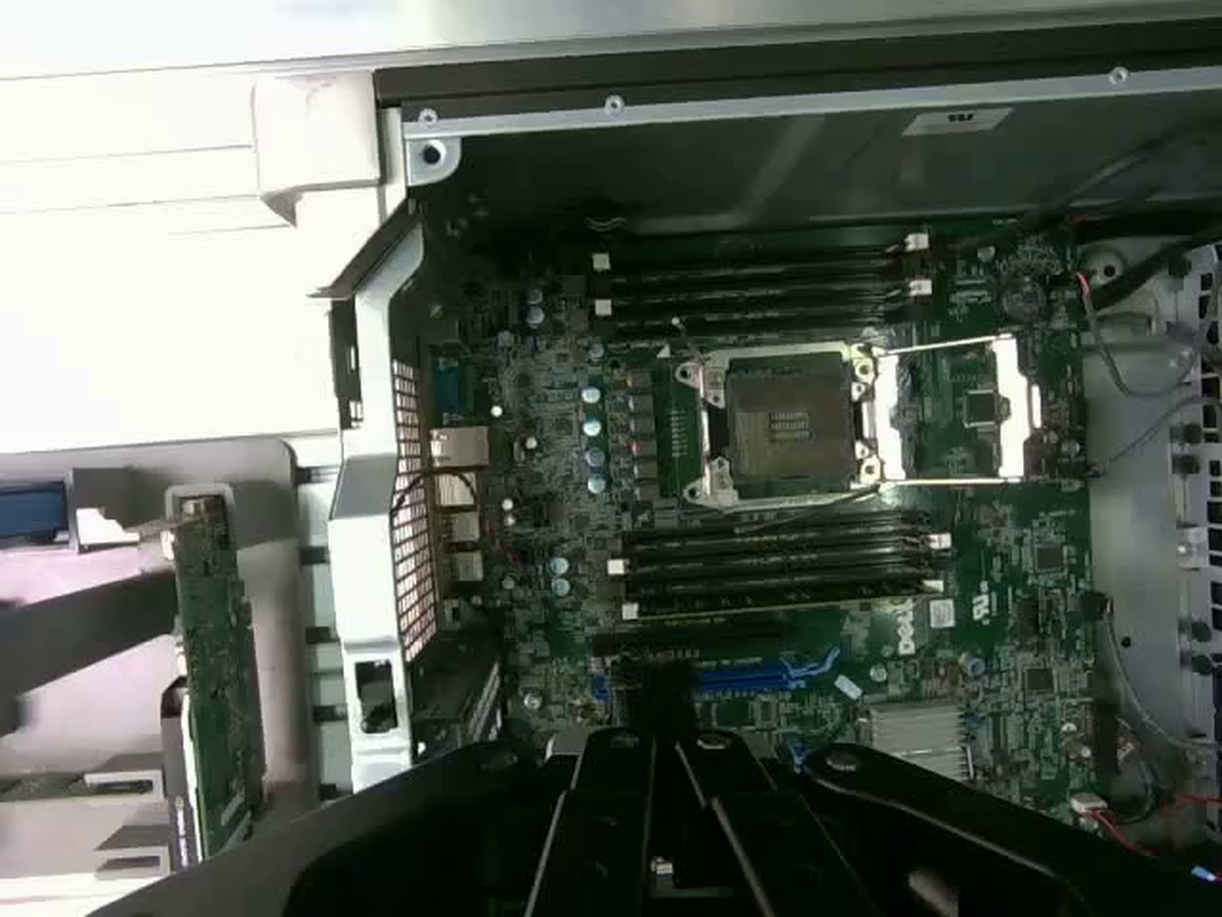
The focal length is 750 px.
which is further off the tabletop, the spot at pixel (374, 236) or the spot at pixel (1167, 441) The spot at pixel (374, 236).
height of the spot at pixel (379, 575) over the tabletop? 166 millimetres.
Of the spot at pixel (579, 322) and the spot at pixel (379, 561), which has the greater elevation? The spot at pixel (379, 561).
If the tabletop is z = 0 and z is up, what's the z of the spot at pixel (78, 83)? 0 millimetres.
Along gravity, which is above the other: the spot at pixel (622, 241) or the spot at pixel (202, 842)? The spot at pixel (202, 842).
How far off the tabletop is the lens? 367 millimetres.
